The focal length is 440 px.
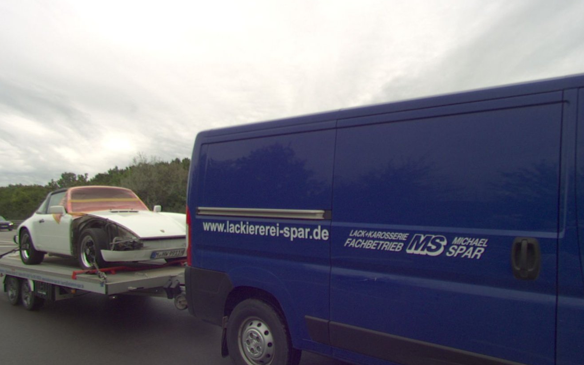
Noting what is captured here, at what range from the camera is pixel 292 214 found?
3432 millimetres

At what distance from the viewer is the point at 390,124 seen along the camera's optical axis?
3.08m

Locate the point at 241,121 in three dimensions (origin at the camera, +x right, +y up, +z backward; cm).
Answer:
(-42, 49, -370)

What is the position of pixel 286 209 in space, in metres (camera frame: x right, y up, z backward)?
(-0.05, -0.21, -3.50)

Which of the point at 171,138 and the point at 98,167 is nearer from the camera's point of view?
the point at 171,138

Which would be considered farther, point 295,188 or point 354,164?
point 295,188

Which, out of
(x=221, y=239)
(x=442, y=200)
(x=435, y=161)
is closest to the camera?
(x=435, y=161)

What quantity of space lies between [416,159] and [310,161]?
2.59 feet

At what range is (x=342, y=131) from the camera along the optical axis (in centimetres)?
325

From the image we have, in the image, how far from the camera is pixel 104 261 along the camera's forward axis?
7588 mm

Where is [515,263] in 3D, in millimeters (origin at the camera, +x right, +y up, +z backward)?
(1231, -433, -2473)

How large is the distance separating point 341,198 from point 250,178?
0.95 meters

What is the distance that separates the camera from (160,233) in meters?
4.49

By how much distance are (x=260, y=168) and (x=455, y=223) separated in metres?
1.67

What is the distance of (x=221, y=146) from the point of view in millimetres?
4037

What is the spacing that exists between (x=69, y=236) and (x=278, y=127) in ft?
17.3

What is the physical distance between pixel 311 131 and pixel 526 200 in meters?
2.17

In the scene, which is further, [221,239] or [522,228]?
[221,239]

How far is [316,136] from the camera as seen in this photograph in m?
3.38

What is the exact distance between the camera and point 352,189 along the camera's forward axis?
303 cm

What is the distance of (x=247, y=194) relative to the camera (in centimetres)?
376

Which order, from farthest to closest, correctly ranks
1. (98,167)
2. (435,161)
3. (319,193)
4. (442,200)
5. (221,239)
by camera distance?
(98,167), (442,200), (221,239), (319,193), (435,161)

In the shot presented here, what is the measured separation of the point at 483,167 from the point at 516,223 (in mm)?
2000
